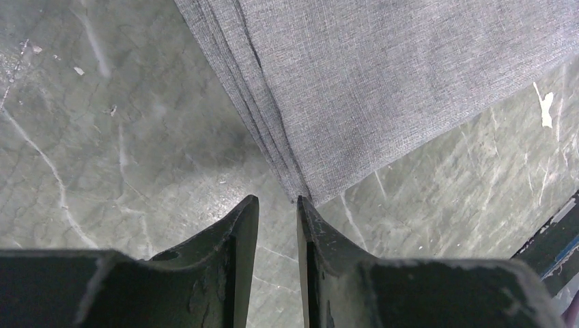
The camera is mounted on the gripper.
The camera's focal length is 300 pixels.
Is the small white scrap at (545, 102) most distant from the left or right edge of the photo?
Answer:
left
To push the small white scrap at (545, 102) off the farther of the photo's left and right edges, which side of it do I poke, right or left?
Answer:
right
